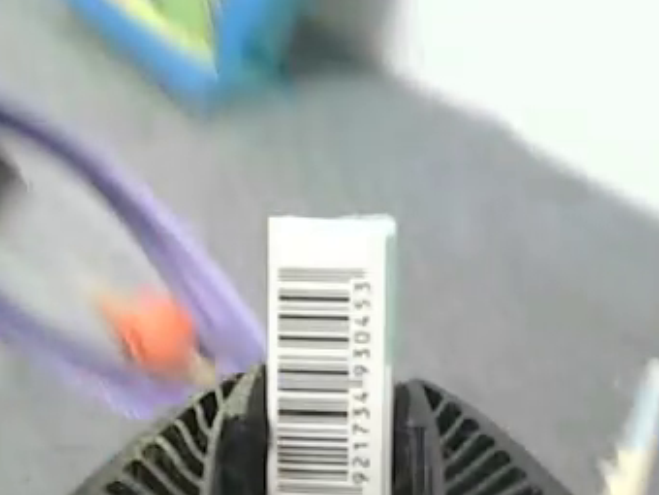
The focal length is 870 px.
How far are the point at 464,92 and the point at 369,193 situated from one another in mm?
140

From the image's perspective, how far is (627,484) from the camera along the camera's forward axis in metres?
0.358

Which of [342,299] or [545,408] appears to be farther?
[545,408]

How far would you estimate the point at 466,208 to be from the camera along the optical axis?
1.643ft

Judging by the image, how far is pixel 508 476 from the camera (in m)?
0.103

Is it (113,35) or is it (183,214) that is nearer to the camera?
(183,214)

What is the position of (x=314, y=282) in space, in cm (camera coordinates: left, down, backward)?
(0.2, 0.5, -12.1)

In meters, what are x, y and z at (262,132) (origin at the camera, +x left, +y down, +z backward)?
(0.041, -0.070, -0.540)

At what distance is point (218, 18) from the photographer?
1.815 ft

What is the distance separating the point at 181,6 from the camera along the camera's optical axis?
56.8 centimetres

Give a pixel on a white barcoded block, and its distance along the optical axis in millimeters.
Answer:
(326, 303), 122 millimeters

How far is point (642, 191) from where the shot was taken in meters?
0.531

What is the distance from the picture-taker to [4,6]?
63.1 centimetres

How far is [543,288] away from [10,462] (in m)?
0.265

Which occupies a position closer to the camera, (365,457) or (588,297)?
(365,457)

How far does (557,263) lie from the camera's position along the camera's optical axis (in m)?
0.471

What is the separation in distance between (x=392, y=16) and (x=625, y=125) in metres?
0.186
